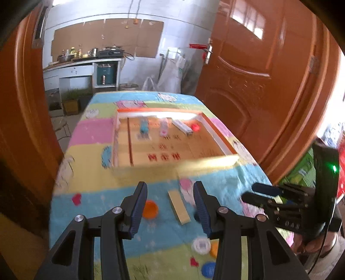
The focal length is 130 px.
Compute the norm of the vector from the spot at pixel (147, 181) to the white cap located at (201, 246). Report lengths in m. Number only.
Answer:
0.153
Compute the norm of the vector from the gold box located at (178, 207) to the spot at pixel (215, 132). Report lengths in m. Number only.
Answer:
0.280
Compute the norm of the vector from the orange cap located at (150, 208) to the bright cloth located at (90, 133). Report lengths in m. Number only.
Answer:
0.257
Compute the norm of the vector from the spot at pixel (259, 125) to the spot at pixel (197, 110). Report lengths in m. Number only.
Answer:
0.353
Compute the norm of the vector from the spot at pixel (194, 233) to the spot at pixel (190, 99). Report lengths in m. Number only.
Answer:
0.612
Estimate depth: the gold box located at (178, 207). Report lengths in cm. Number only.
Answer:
20.3
